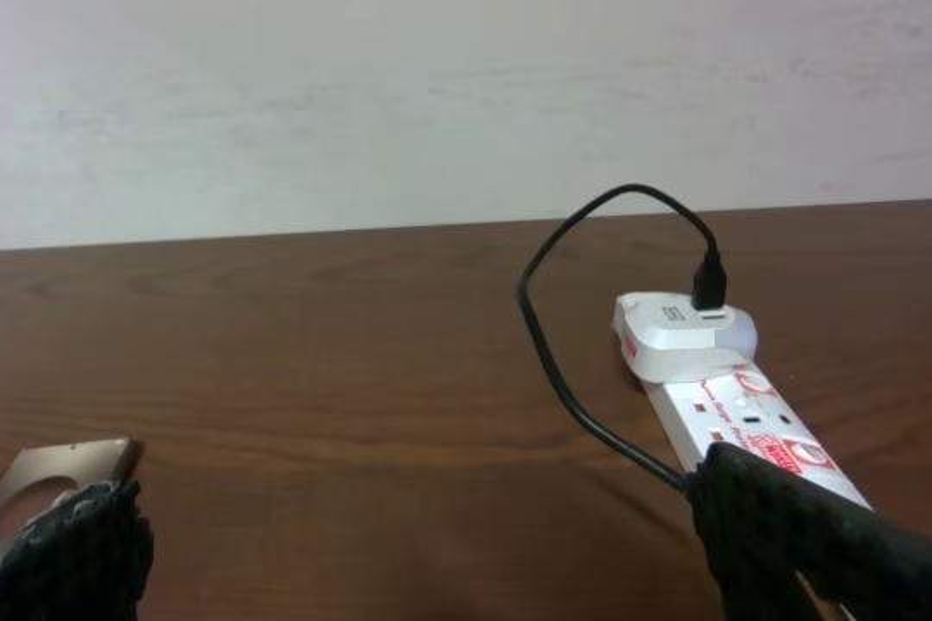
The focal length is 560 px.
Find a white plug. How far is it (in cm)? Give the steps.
Position in the image: (686, 344)
Endpoints: (685, 295), (685, 380)
Span in pixels = 380 - 295 = 85 px
True span: about 5.2 cm
Distance from the camera = focal length * true span / span in pixels = 560 * 5.2 / 85 = 34.3 cm
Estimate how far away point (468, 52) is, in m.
0.52
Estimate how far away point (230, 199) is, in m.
0.62
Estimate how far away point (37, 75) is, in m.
0.56
